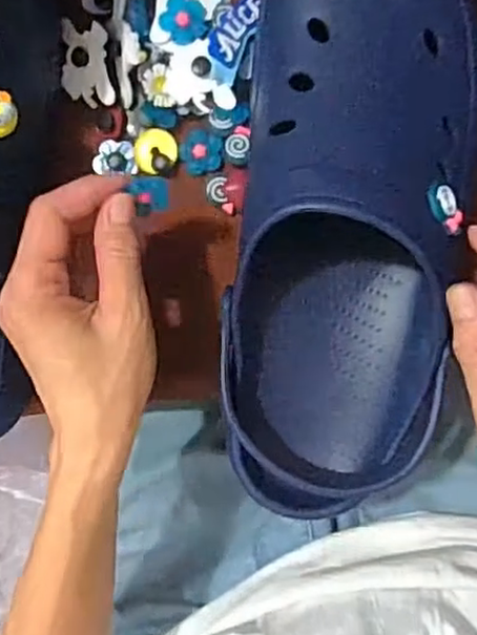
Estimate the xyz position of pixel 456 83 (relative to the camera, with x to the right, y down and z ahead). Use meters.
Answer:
(0.104, -0.112, 0.345)

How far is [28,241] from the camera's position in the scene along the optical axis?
30.6cm

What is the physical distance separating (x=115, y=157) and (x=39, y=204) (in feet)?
0.320

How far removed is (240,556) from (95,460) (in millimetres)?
214

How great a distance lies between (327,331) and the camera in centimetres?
38.9

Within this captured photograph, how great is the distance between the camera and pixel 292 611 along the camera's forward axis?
436mm

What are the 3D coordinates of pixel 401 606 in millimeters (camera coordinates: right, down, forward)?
(97, 172, 432)

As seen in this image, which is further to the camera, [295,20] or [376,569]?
[376,569]

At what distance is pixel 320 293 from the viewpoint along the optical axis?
0.388 metres

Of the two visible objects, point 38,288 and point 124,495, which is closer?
point 38,288

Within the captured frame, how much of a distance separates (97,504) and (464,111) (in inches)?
10.04

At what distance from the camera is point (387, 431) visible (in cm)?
38.1

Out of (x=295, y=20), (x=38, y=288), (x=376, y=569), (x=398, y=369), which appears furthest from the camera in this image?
(x=376, y=569)

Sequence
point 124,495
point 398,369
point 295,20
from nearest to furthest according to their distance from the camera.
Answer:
point 295,20
point 398,369
point 124,495

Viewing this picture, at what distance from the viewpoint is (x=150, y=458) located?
50.4 cm

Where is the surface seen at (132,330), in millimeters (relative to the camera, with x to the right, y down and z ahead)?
(-47, 6, 315)

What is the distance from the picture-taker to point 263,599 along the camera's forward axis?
451 mm

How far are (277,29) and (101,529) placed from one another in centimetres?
25.6

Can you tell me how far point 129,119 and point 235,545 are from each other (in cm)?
29.5

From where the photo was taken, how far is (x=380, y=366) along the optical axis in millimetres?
384

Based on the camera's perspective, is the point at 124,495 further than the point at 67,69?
Yes

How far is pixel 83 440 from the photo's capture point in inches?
12.55

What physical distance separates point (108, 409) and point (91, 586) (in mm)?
98
